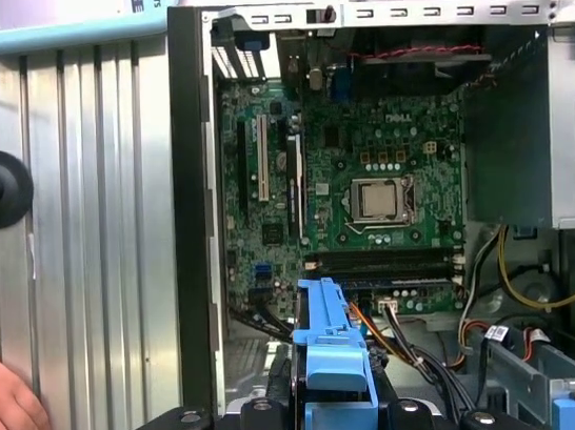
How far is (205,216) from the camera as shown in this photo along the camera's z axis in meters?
0.272

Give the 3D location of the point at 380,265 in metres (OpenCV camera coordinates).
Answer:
(0.095, 0.051, 0.420)

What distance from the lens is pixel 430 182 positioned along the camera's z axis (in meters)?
0.421

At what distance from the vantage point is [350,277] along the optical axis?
41.8cm

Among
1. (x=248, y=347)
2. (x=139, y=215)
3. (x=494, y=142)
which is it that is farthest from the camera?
(x=139, y=215)

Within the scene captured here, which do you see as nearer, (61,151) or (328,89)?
(328,89)

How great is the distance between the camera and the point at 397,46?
283 mm

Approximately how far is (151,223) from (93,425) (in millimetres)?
227

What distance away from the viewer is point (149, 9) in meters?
0.406

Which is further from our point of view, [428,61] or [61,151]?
[61,151]

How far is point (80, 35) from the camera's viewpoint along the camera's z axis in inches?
16.22

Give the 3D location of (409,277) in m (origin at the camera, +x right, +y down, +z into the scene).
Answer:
(0.123, 0.063, 0.418)

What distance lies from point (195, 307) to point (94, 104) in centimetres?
28.8

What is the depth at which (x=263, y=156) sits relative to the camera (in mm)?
415

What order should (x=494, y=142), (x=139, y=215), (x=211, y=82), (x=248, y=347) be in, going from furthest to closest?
(x=139, y=215)
(x=248, y=347)
(x=494, y=142)
(x=211, y=82)

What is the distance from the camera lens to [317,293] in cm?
22.7

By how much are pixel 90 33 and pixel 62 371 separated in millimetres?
352

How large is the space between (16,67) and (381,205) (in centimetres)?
41.1

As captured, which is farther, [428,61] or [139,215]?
[139,215]

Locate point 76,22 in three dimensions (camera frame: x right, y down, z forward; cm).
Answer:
(-20.7, -18.9, 41.1)

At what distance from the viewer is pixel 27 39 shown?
0.416m

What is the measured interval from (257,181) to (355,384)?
1.033 feet

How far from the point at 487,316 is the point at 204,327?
0.306 m
